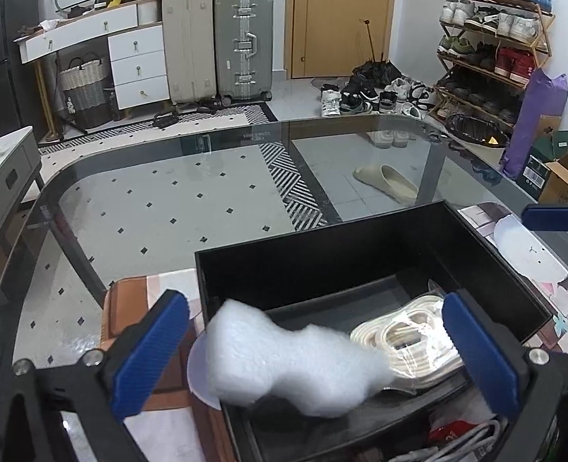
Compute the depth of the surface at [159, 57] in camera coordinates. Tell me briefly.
145cm, roughly.

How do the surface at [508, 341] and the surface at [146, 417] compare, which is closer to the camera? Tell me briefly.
Closer: the surface at [508, 341]

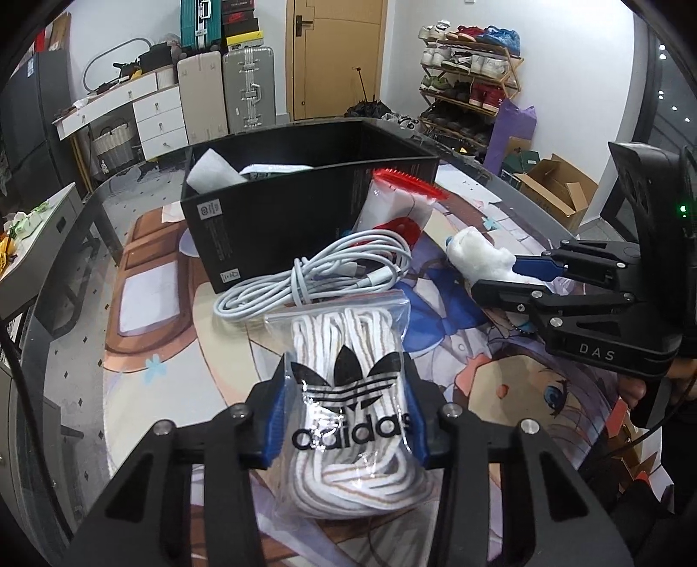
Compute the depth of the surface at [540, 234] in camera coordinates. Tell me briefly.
26cm, roughly.

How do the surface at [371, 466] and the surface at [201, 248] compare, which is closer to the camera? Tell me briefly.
Closer: the surface at [371, 466]

